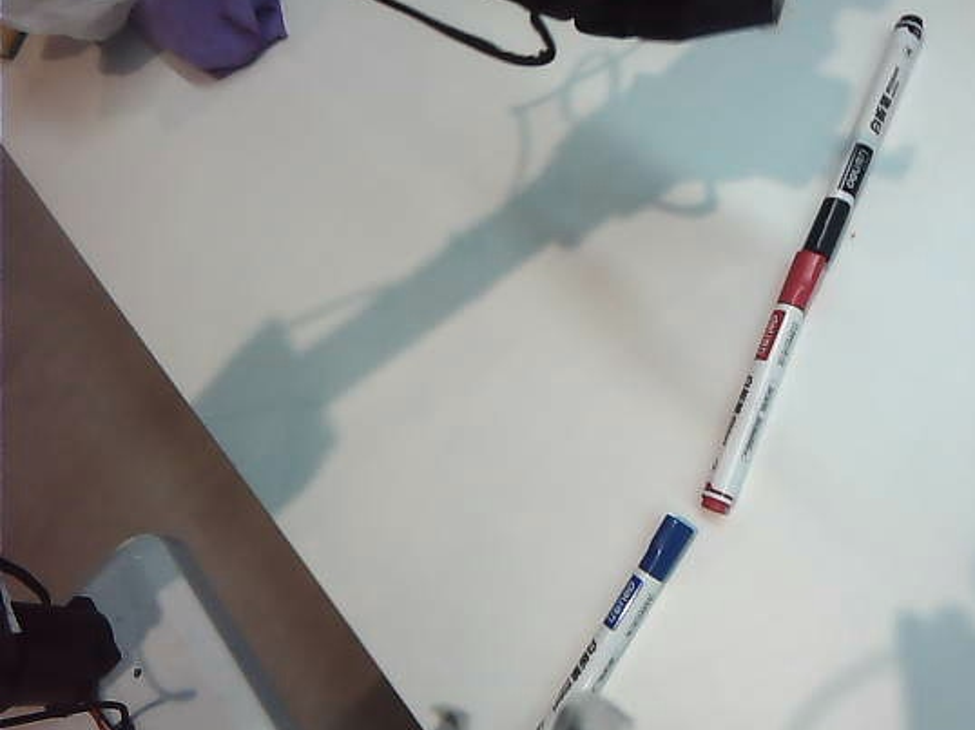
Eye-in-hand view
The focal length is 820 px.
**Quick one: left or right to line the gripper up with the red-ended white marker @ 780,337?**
right

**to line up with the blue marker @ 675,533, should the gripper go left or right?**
right

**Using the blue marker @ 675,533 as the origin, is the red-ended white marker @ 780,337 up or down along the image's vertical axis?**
up

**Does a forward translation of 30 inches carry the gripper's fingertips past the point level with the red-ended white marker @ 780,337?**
yes

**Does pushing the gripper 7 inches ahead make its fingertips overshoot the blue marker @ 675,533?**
no

